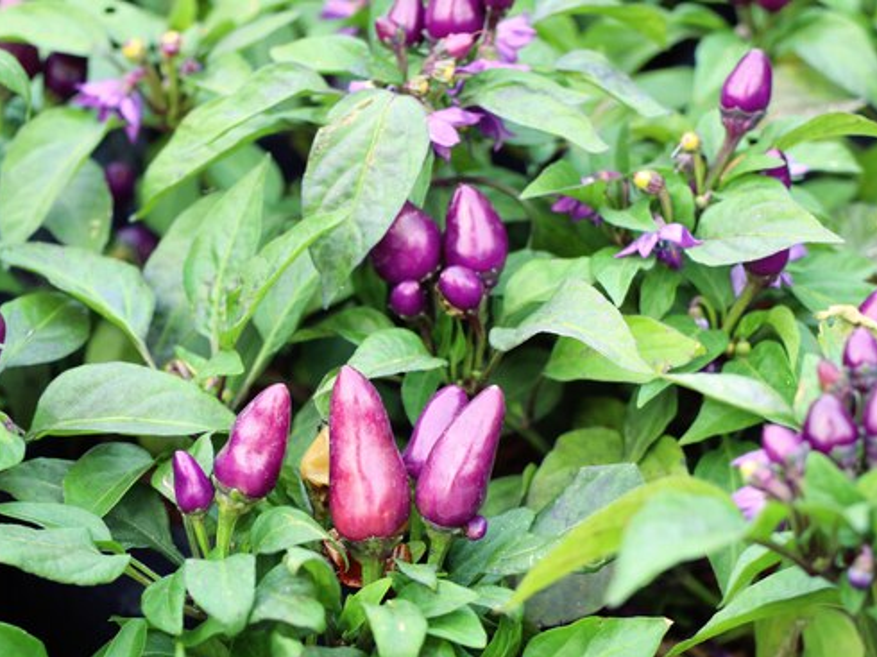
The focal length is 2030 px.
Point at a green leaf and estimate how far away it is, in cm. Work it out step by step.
Location: (362, 176)
Opposite edges: (323, 294), (391, 93)
Apparent span = √((391 − 323)² + (294 − 93)²) = 212 px
Real span ≈ 5.3 cm
Depth = focal length × real span / apparent span = 2030 × 5.3 / 212 = 50.8 cm
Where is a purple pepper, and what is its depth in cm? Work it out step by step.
Location: (364, 464)
Opposite edges: (348, 366), (376, 537)
Apparent span = √((376 − 348)² + (537 − 366)²) = 173 px
Real span ≈ 3.9 cm
Depth = focal length × real span / apparent span = 2030 × 3.9 / 173 = 45.8 cm
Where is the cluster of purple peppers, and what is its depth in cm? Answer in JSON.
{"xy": [842, 428], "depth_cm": 40.7}
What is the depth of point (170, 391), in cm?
49.4
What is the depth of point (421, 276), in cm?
52.6
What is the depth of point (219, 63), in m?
0.603
